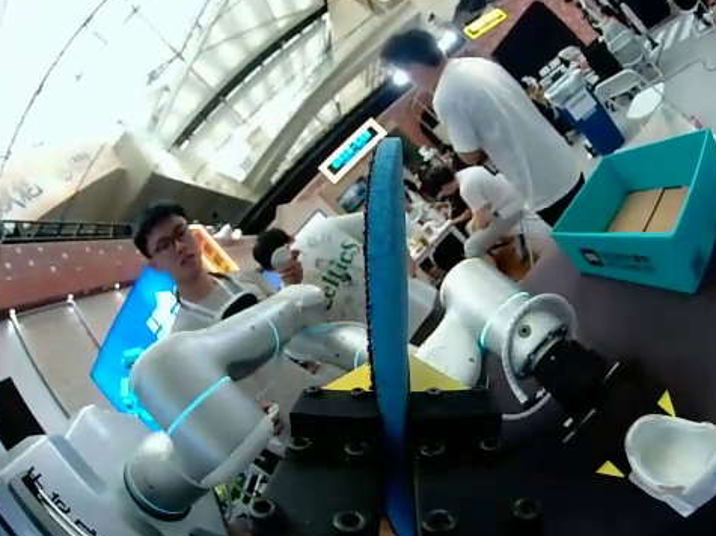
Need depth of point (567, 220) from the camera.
Its depth is about 639 mm.
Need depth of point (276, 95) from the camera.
Its depth is about 6166 mm.
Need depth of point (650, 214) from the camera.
Its depth is about 499 mm.
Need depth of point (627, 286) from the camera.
Its depth is about 469 mm.
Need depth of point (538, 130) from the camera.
Its depth is about 976 mm.
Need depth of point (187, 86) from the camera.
Its depth is about 4424 mm.
